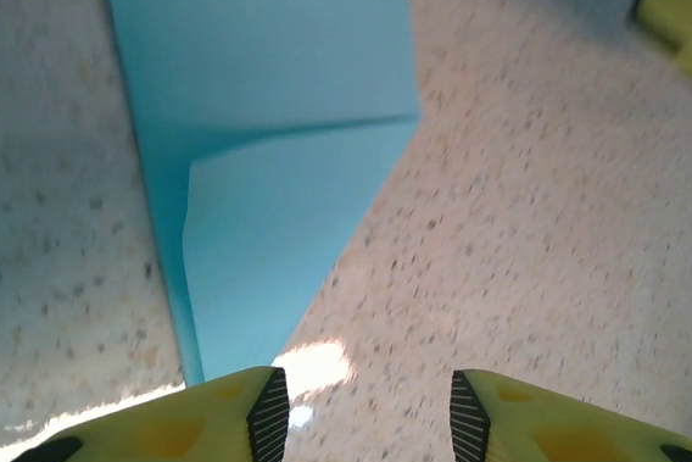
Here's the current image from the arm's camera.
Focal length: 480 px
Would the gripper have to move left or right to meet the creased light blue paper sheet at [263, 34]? It's left for the creased light blue paper sheet at [263, 34].
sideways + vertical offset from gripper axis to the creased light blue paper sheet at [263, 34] To center the creased light blue paper sheet at [263, 34] on the tool axis, the gripper moves 33 millimeters left and 57 millimeters up.
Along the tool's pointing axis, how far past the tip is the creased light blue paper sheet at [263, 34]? 85 millimeters along the approach axis.
